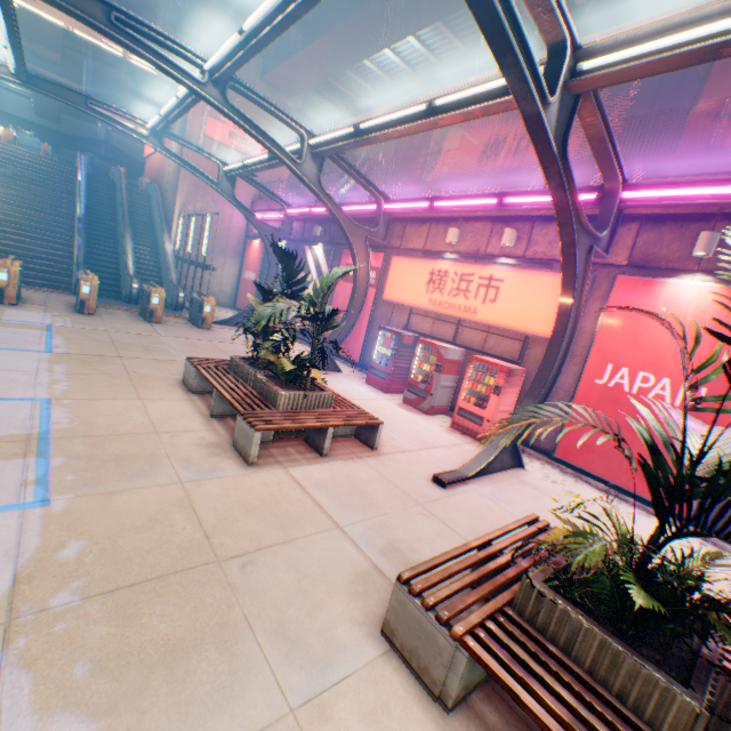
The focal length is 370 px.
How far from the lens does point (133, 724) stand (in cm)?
223

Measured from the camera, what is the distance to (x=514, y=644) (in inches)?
107

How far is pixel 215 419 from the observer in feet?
22.3

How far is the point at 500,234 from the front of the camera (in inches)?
404

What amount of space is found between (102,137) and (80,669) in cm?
6083

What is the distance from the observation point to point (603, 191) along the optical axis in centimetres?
737

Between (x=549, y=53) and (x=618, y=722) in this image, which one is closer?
(x=618, y=722)

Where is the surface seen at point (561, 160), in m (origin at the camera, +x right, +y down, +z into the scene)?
(3.09, -3.23, 5.76)

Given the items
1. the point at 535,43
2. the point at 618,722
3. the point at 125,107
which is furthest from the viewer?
the point at 125,107

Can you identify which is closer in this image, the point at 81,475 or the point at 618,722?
the point at 618,722

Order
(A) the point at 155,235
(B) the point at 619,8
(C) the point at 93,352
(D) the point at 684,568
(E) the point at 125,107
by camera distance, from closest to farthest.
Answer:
1. (D) the point at 684,568
2. (C) the point at 93,352
3. (B) the point at 619,8
4. (A) the point at 155,235
5. (E) the point at 125,107

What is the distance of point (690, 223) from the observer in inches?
284

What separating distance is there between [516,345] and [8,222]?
73.3 feet

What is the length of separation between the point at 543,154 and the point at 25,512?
7903 mm

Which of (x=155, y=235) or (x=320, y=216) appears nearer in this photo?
(x=320, y=216)

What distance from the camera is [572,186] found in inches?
240

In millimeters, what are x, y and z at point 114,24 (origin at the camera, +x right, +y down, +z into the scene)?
(-4954, -6737, 7223)

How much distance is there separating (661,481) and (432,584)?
6.53 ft

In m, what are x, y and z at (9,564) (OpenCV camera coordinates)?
(-2.96, 1.66, 3.04)

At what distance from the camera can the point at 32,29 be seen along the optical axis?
22.5 m

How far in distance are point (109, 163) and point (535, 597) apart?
87989mm

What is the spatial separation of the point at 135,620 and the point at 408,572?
2194mm

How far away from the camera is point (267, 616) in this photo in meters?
3.15
